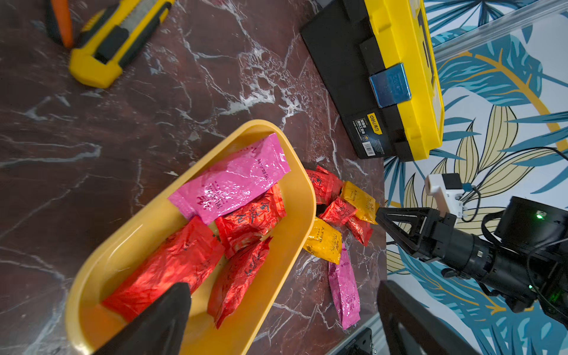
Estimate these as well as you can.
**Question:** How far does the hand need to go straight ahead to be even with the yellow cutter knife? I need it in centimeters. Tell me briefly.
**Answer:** 15.5 cm or so.

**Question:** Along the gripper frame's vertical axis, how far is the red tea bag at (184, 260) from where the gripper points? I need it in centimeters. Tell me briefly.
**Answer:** Move 7.2 cm down.

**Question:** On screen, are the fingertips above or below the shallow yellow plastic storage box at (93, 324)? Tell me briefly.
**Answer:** In the image, the fingertips are above the shallow yellow plastic storage box at (93, 324).

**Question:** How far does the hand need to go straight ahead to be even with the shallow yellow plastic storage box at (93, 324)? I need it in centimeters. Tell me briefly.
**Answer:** 1.8 cm or so.

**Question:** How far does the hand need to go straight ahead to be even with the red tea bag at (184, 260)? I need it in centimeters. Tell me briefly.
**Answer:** 8.0 cm or so.

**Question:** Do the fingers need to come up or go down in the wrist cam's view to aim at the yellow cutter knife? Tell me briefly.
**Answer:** It's up.

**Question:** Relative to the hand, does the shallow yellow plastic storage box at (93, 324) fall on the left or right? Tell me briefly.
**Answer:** I'm going with left.

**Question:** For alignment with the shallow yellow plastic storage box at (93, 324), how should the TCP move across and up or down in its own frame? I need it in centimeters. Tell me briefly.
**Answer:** Go 13.4 cm left and 6.2 cm down.

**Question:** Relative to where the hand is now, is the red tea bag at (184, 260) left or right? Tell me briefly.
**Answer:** The red tea bag at (184, 260)? left.

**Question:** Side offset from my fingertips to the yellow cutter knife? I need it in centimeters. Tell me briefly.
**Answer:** From here, 15.4 cm left.

